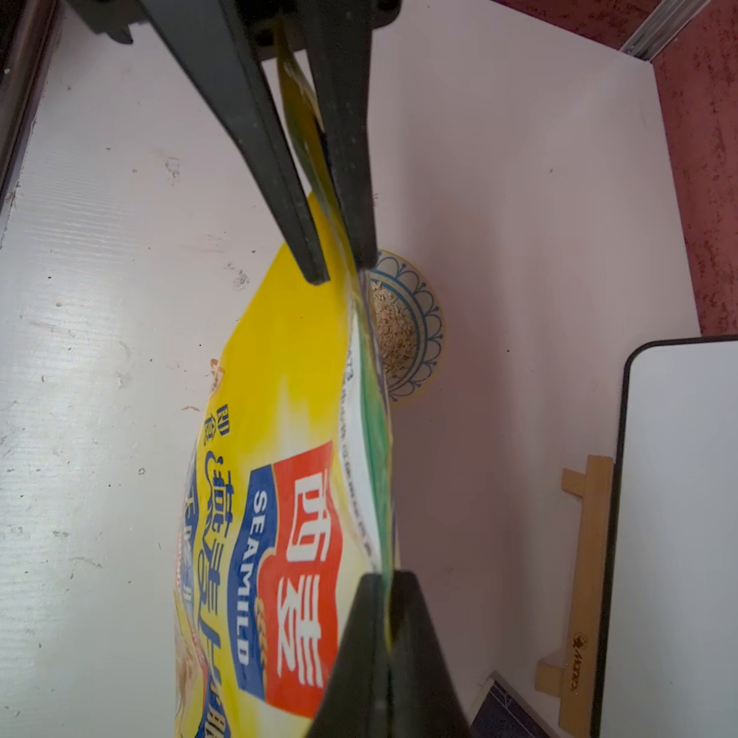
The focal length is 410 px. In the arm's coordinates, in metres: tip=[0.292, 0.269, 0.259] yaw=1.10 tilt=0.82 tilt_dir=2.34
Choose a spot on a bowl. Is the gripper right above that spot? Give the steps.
Bowl: at (432, 321)
Where the gripper would land: (386, 597)
Offset right in the image ≈ 0.104 m
Offset up in the image ≈ 0.152 m
Image right, in the arm's axes = (cos(yaw), sin(yaw)) = (cos(1.10), sin(1.10)) = (0.454, 0.891)
Image up, in the arm's axes = (-sin(yaw), cos(yaw)) = (-0.891, 0.454)
Move = offset right × image right + offset up × image up = 0.104 × (0.454, 0.891) + 0.152 × (-0.891, 0.454) = (-0.088, 0.162) m
Target = tip + move = (0.292, 0.269) + (-0.088, 0.162) = (0.204, 0.431) m
Distance to move = √((-0.088)² + 0.162²) = 0.184 m
Lined up (within 0.02 m)? 0.184 ≥ 0.02, so no
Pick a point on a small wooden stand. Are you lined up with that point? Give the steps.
Small wooden stand: at (588, 576)
Where the gripper would land: (386, 597)
Offset right in the image ≈ 0.235 m
Offset up in the image ≈ -0.033 m (as if seen from straight overhead; perspective puts the point's pixel above the landing spot)
Image right, in the arm's axes = (cos(yaw), sin(yaw)) = (cos(1.10), sin(1.10)) = (0.454, 0.891)
Image up, in the arm's axes = (-sin(yaw), cos(yaw)) = (-0.891, 0.454)
Move = offset right × image right + offset up × image up = 0.235 × (0.454, 0.891) + (-0.033) × (-0.891, 0.454) = (0.136, 0.194) m
Target = tip + move = (0.292, 0.269) + (0.136, 0.194) = (0.428, 0.463) m
Distance to move = √(0.136² + 0.194²) = 0.237 m
Lined up (within 0.02 m)? 0.237 ≥ 0.02, so no
